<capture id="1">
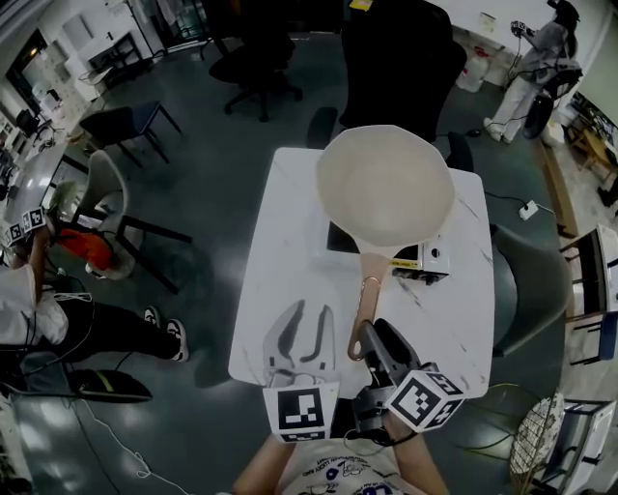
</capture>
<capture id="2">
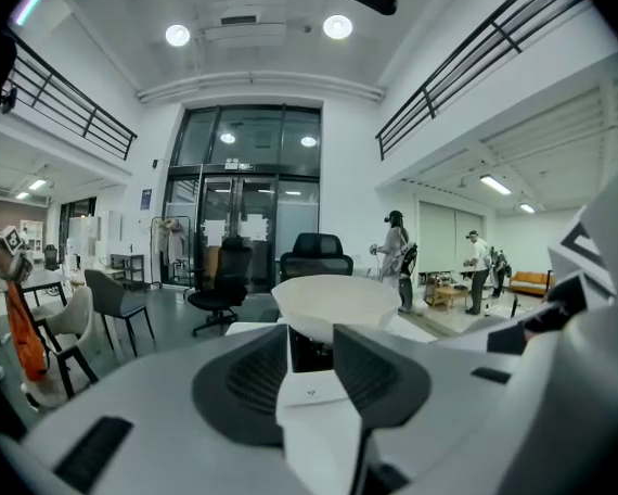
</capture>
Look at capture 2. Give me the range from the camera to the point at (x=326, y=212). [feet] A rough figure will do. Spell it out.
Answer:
Ten feet
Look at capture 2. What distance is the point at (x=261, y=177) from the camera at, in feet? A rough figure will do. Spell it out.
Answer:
Ten feet
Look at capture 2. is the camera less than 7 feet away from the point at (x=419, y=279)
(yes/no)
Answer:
No
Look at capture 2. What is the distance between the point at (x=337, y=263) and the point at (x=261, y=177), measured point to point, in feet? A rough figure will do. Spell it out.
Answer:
Nine feet
